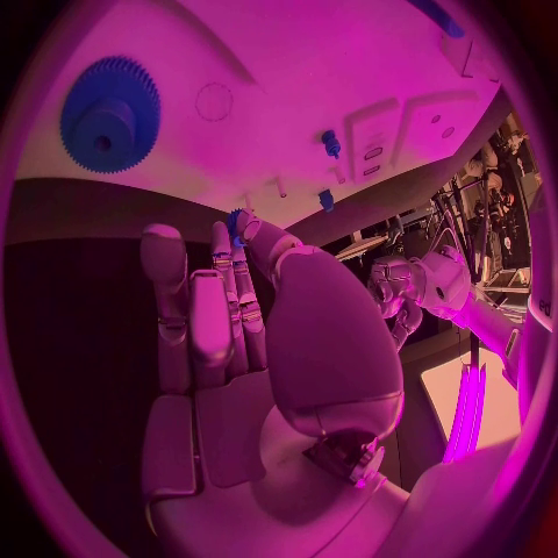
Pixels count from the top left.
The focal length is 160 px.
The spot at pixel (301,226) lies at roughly 35 centimeters from the camera.
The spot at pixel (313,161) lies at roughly 15 centimeters from the camera.
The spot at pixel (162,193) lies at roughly 12 centimeters from the camera.
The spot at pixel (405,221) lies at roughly 99 centimeters from the camera.
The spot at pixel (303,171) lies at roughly 16 centimeters from the camera.
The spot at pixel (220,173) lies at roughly 13 centimeters from the camera.
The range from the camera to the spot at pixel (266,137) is 11 centimeters.
